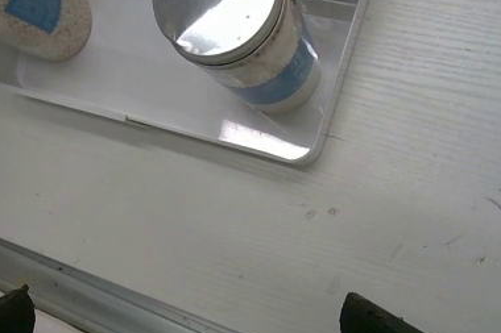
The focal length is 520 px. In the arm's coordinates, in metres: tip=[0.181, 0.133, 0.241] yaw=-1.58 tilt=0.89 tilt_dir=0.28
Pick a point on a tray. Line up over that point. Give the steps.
Tray: at (129, 78)
Where the gripper would land: (306, 252)
Gap right in the image ≈ -0.137 m
Gap up in the image ≈ 0.131 m
Image right, in the arm's axes = (cos(yaw), sin(yaw)) = (cos(-1.58), sin(-1.58)) = (-0.009, -1.000)
Image up, in the arm's axes = (-sin(yaw), cos(yaw)) = (1.000, -0.009)
Move = gap right × image right + gap up × image up = -0.137 × (-0.009, -1.000) + 0.131 × (1.000, -0.009) = (0.132, 0.136) m
New position = tip + move = (0.181, 0.133) + (0.132, 0.136) = (0.313, 0.269) m
Distance to move = √(0.132² + 0.136²) = 0.190 m
Lined up before moving (within 0.02 m)? 0.190 ≥ 0.02, so no
